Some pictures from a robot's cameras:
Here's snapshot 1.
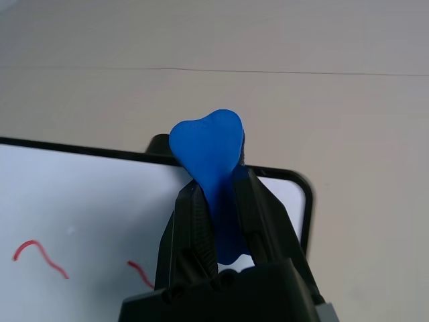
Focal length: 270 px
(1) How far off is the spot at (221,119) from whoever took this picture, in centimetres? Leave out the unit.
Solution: 12.6
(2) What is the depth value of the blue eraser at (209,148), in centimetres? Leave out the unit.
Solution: 12.5
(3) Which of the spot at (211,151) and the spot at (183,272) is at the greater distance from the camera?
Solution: spot at (211,151)
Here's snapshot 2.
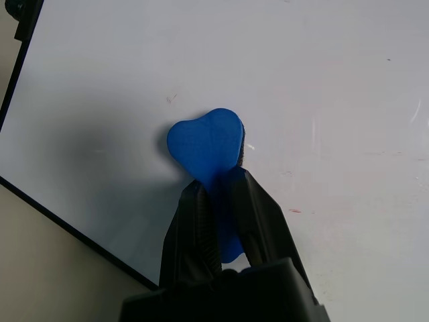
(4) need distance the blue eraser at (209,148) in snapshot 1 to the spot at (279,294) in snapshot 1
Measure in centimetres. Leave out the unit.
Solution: 7.9
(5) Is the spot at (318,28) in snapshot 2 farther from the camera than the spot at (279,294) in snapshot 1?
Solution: yes
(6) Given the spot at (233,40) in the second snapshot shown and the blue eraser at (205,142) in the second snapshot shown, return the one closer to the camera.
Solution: blue eraser at (205,142) in the second snapshot shown
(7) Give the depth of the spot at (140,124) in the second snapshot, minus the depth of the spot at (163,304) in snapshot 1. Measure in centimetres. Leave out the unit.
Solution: 10.3
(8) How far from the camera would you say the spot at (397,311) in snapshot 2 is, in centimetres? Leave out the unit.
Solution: 13.3
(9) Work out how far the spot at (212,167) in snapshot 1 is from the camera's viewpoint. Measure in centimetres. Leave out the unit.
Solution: 12.4
